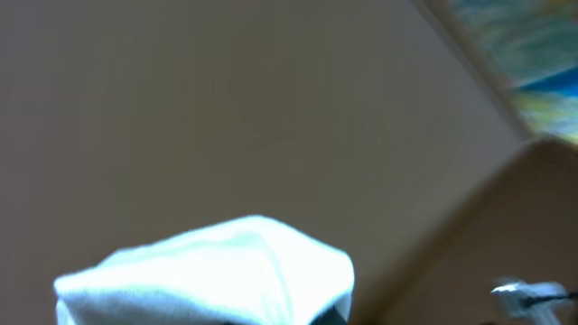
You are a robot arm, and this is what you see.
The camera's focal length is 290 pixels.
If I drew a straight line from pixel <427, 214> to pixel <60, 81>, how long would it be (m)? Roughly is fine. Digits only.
0.70
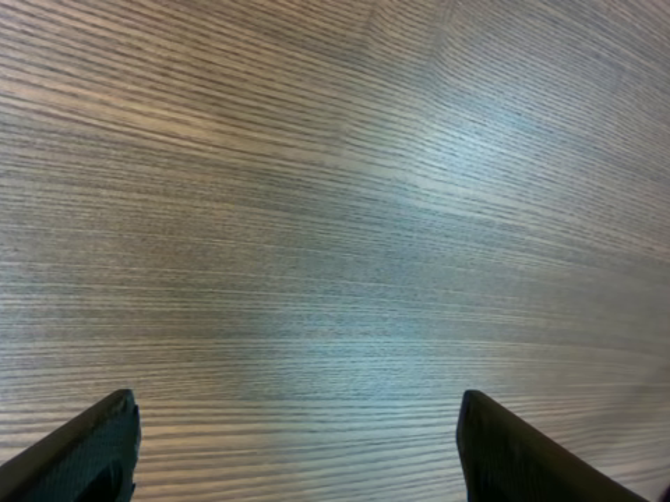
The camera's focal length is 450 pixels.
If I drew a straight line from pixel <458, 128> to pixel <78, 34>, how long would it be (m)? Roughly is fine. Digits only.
0.17
